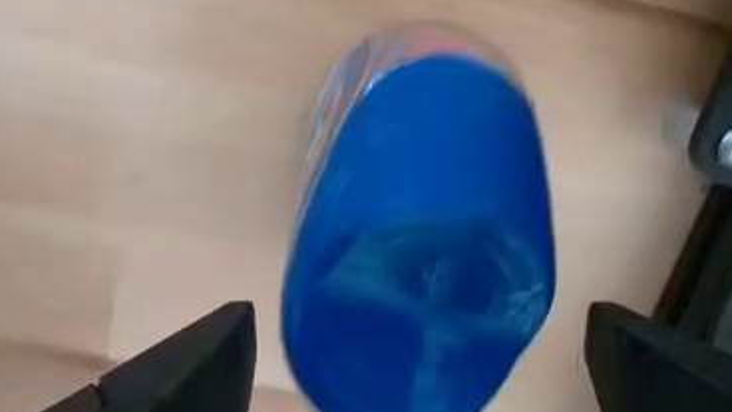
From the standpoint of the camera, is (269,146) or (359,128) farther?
(269,146)

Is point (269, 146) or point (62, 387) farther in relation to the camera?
point (62, 387)

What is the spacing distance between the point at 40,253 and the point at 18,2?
6.9 centimetres

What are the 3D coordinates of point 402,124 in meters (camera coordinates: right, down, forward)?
(0.005, -0.012, 0.096)

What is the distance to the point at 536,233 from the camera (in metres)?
0.091

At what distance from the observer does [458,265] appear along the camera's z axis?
3.53 inches

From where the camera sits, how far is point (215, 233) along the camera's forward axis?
18.5 centimetres

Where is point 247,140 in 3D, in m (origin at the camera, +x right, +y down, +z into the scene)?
(-0.032, -0.018, 0.176)

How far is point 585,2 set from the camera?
16.8cm

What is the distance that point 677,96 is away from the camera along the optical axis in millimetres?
178

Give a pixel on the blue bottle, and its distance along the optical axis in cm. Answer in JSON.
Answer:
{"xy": [418, 251], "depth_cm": 8.9}

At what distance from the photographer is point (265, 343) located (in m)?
0.198

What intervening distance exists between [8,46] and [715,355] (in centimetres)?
16.9

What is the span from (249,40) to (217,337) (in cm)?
9.9

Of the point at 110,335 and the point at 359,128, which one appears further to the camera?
the point at 110,335

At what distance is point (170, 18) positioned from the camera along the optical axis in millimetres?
163

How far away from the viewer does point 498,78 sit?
0.343 feet

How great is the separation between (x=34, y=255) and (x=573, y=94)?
15.9 centimetres
